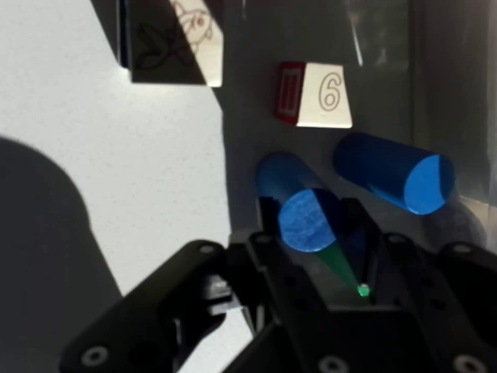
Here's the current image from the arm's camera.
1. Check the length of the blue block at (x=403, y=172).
About 6.4 centimetres.
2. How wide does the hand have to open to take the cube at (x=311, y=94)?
About 3.5 centimetres.
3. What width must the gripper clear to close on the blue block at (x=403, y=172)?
About 2.9 centimetres.
